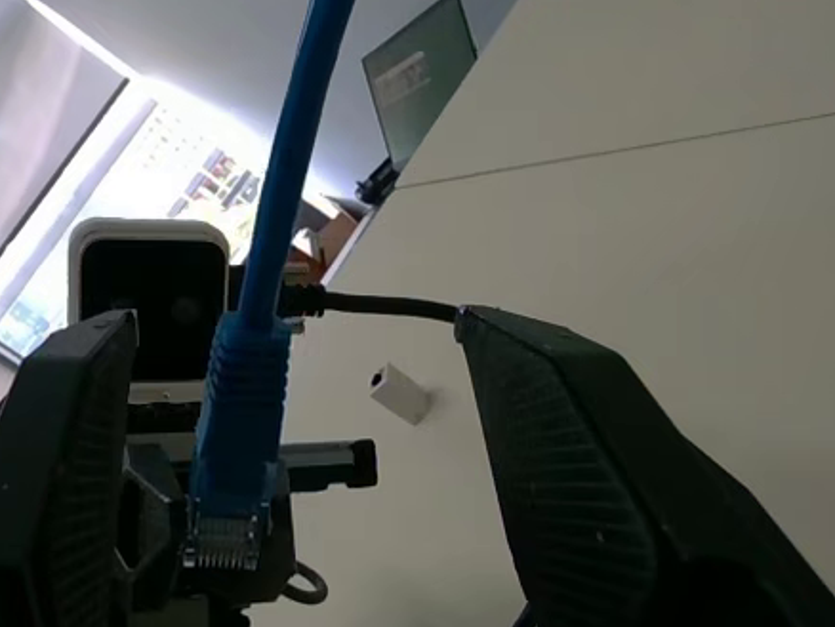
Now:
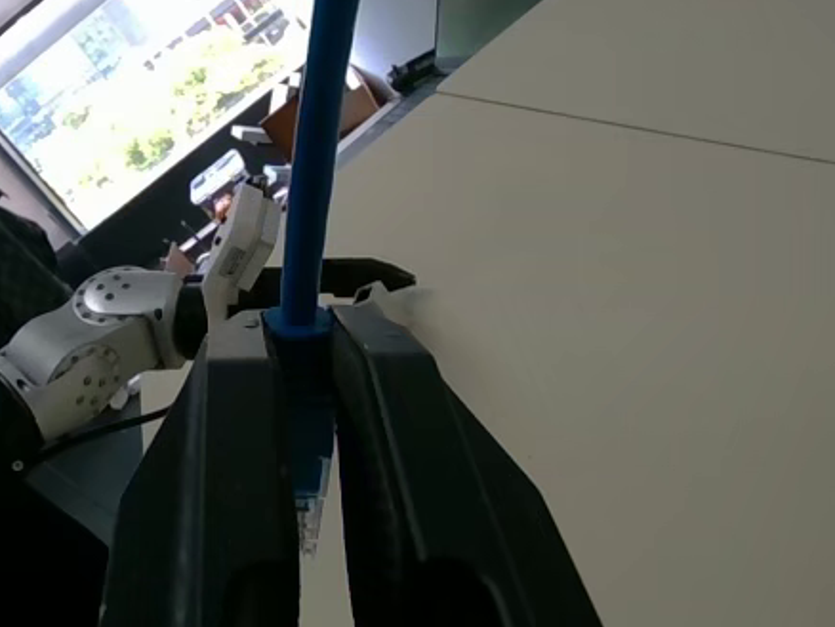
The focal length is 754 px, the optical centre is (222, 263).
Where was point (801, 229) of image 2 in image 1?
[733, 191]
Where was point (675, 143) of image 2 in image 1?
[608, 159]
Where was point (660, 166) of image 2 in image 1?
[601, 182]
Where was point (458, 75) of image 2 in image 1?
[410, 168]
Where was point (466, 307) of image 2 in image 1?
hidden
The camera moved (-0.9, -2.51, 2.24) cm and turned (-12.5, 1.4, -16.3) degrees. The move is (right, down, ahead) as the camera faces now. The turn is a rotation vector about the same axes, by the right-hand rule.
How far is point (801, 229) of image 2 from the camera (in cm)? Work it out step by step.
Match in image 1: (733, 191)
Lens distortion: small
Corrected for the turn = (733, 191) rotated by (12.5, -1.4, 16.3) degrees = (741, 172)
Shift in x = 741 - 801 = -60 px
Pixels from centre = 741 - 222 = 519 px
Depth = (focal length * move right - pixels from centre * move ahead) / shift = (754 * (-0.9) - 519 * 2.24) / (-60) = (-678.6 - 1162.56) / (-60) = -1841.16 / (-60) = 30.7 cm
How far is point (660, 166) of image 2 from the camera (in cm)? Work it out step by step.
Match in image 1: (601, 182)
Lens distortion: small
Corrected for the turn = (601, 182) rotated by (12.5, -1.4, 16.3) degrees = (621, 125)
Shift in y = 125 - 166 = -41 px
Pixels from centre = 125 - 263 = -138 px
Depth = (focal length * move down - pixels from centre * move ahead) / shift = (754 * (-2.51) - (-138) * 2.24) / (-41) = (-1892.54 - (-309.12)) / (-41) = -1583.42 / (-41) = 38.6 cm
